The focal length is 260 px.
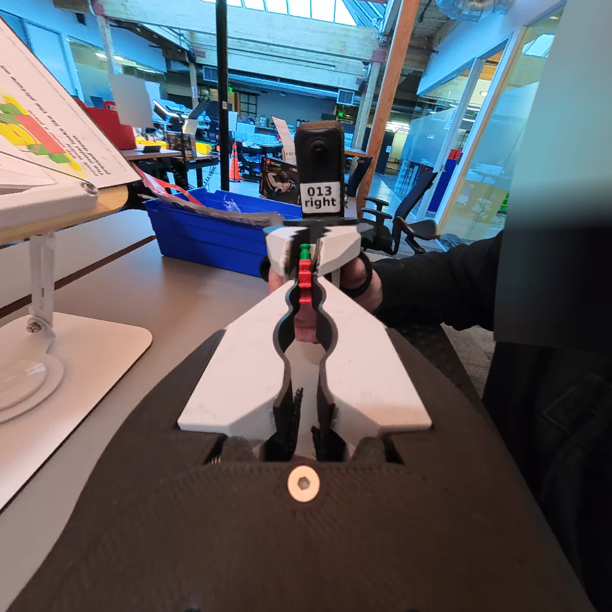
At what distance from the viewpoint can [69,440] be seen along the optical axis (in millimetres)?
218

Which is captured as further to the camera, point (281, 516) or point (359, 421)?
point (359, 421)

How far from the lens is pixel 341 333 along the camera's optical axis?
93mm

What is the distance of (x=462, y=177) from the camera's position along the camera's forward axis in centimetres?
354.4

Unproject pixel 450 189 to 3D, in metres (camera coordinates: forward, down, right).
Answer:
(3.726, -1.691, 2.093)

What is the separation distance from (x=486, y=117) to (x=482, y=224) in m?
1.289

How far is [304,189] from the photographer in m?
0.253

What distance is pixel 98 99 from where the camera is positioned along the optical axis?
4.940 m

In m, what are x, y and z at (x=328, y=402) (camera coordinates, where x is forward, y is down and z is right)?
(0.069, 0.026, 0.006)

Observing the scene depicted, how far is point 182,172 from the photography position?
2.779 m

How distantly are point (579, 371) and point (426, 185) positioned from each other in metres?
1.977

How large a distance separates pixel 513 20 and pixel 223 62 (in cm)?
394.6

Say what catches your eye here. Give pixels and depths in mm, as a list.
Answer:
- grey table (139, 281): 431 mm
- white stand (66, 347): 292 mm

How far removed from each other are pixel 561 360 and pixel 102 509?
326 mm

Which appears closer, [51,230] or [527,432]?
[51,230]

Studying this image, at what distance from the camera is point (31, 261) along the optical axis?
0.247m

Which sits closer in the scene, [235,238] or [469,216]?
[235,238]

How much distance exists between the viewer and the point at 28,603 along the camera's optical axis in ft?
0.129
